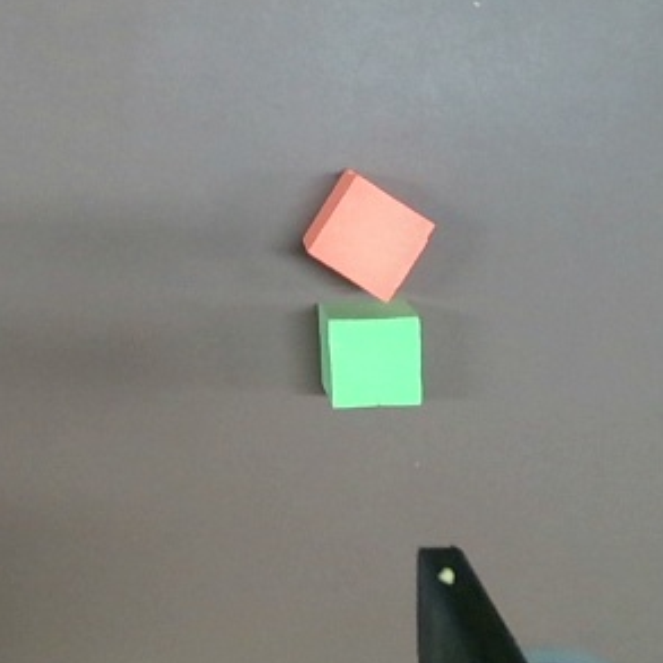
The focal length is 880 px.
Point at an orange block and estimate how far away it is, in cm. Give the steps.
Location: (363, 234)
Edges: (321, 206), (413, 265)
Size in pixels = √((413 - 321)² + (265 - 206)²) = 109 px
Actual size ≈ 6.9 cm
Distance = focal length × actual size / size in pixels = 880 × 6.9 / 109 = 55.7 cm
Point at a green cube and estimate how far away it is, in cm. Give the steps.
Location: (367, 336)
Edges: (322, 355), (419, 351)
Size in pixels = √((419 - 322)² + (355 - 351)²) = 97 px
Actual size ≈ 6.2 cm
Distance = focal length × actual size / size in pixels = 880 × 6.2 / 97 = 56.2 cm
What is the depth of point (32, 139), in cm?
61.3
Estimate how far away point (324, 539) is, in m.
0.65
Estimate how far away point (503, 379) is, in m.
0.62
